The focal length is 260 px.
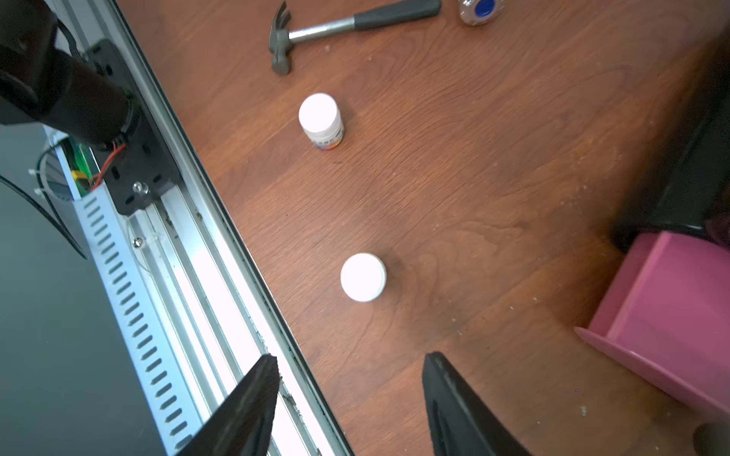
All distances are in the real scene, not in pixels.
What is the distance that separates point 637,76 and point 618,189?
0.306ft

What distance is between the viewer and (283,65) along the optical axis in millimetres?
253

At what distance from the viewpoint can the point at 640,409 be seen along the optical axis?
178 mm

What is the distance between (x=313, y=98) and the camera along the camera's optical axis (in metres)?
0.213

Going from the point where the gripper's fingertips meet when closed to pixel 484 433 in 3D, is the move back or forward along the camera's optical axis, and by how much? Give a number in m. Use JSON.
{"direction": "back", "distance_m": 0.036}

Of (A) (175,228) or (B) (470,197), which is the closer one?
(B) (470,197)

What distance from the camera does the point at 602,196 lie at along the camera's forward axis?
0.661 ft

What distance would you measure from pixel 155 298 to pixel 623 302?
357mm

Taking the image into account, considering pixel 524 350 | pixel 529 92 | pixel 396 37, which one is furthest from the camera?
pixel 396 37

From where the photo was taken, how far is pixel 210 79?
27.2 centimetres

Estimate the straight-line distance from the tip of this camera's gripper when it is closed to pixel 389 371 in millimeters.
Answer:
128

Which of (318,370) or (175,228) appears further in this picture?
(175,228)

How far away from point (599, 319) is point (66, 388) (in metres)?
0.446

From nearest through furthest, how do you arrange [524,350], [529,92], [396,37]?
1. [524,350]
2. [529,92]
3. [396,37]

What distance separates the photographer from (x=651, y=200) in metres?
0.160

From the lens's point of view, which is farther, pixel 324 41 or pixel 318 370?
pixel 324 41

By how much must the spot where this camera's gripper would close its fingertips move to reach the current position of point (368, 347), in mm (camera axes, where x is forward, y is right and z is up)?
(116, 10, -44)

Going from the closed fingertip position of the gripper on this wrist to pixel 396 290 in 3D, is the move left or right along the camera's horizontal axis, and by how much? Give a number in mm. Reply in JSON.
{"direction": "right", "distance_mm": 34}

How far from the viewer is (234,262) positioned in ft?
0.780

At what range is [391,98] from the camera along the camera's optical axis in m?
0.240

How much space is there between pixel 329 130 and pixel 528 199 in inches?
6.81

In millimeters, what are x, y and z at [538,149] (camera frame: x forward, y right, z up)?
(214, 154, 59)

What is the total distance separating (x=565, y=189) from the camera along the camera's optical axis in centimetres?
20.6

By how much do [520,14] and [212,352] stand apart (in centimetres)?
40.0

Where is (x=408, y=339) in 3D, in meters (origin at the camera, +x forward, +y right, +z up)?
(0.207, 0.043, -0.087)

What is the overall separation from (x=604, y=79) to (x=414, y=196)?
0.601 feet

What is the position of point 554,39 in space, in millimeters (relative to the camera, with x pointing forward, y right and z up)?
(227, 177, 154)
